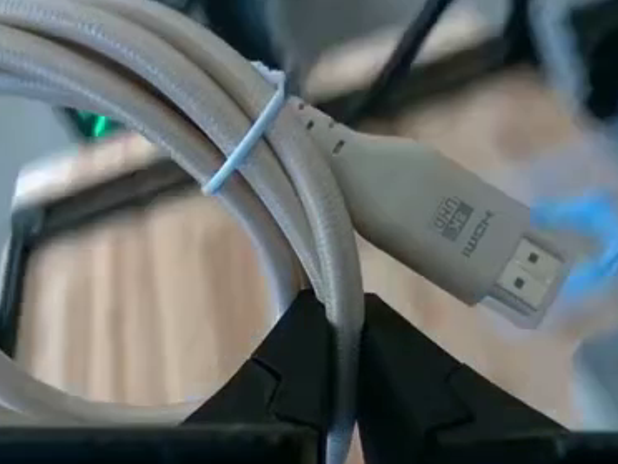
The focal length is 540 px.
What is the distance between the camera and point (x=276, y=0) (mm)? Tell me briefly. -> 2820 mm from the camera.
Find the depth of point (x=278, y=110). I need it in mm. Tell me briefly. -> About 92 mm from the camera.
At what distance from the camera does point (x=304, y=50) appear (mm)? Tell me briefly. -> Looks like 2431 mm.
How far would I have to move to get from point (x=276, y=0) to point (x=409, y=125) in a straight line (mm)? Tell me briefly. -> Best guess: 2365 mm.
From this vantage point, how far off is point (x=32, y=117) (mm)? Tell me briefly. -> 2795 mm.
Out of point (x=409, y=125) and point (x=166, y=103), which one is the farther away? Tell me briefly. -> Point (x=409, y=125).
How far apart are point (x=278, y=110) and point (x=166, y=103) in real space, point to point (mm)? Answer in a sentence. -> I get 19 mm.
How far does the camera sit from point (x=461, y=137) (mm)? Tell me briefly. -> Approximately 693 mm.
